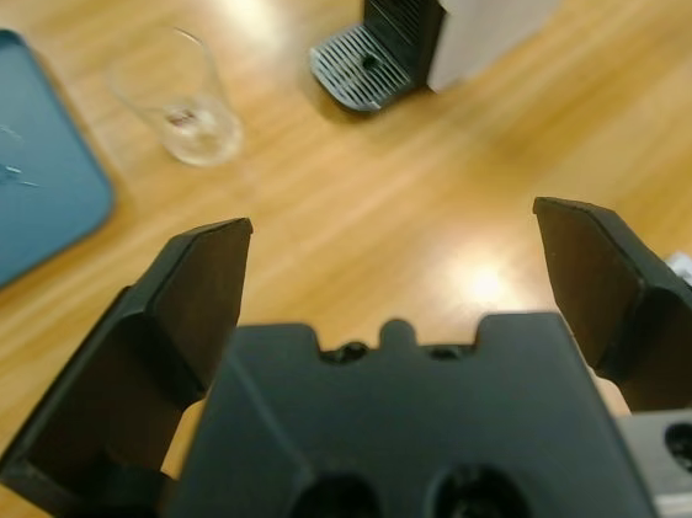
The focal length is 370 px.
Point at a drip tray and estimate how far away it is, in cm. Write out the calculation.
Position in the image: (352, 65)
Opposite edges: (328, 39), (387, 104)
Size in the image = sqrt((387 - 328)^2 + (104 - 39)^2) = 88 px
Actual size ≈ 8.6 cm
Distance from the camera = focal length * actual size / size in the image = 370 * 8.6 / 88 = 36.2 cm
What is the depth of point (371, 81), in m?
0.344
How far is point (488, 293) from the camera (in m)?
0.329
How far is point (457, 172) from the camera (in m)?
0.359
